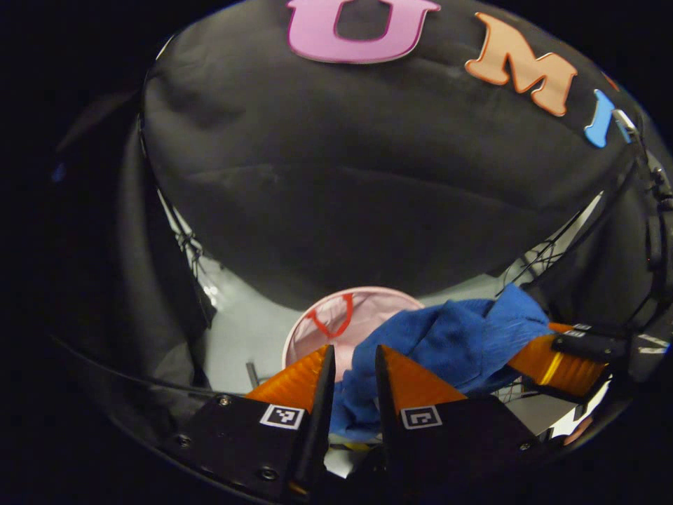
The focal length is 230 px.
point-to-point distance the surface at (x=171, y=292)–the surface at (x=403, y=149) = 0.793 metres
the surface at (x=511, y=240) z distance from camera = 0.498 metres
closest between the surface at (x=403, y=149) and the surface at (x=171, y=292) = The surface at (x=403, y=149)
